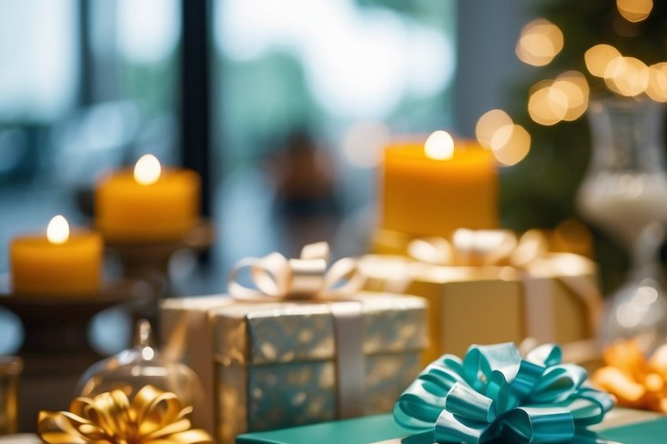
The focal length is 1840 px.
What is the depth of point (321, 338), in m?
1.240
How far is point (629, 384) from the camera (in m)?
1.298
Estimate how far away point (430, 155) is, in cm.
146.9
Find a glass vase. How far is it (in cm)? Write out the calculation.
Location: (633, 210)
Endpoints: (625, 97), (647, 348)
Apparent size = √((647 - 625)² + (348 - 97)²) = 252 px
Actual size ≈ 22.4 cm
Depth = focal length × actual size / apparent size = 1840 × 22.4 / 252 = 163.6 cm
